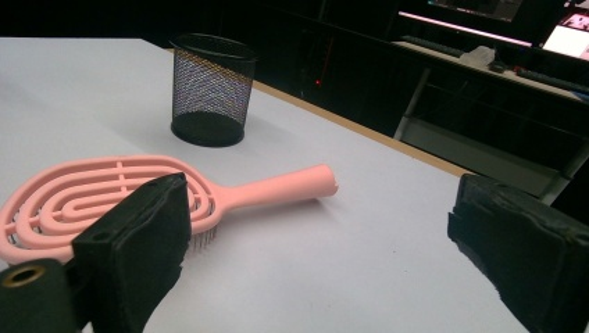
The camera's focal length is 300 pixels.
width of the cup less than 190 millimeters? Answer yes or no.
yes

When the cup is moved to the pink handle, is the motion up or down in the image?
down

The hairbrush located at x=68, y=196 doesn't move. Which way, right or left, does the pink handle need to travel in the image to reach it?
left

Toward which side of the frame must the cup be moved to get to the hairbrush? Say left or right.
left

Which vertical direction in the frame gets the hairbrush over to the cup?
up

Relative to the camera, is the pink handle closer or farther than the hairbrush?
farther

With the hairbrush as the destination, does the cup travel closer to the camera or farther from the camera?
closer

